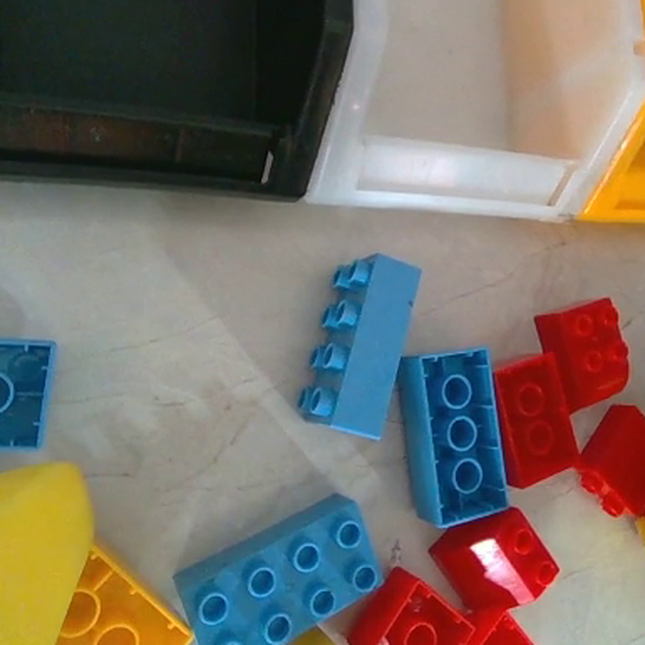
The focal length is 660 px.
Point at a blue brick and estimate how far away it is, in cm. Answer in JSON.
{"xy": [367, 320], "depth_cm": 23.3}
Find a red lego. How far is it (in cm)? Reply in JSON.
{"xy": [580, 334], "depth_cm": 28.5}
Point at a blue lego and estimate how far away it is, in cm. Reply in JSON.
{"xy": [263, 590], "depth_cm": 21.1}
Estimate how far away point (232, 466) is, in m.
0.23
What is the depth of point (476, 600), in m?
0.26
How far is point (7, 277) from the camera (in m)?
0.21
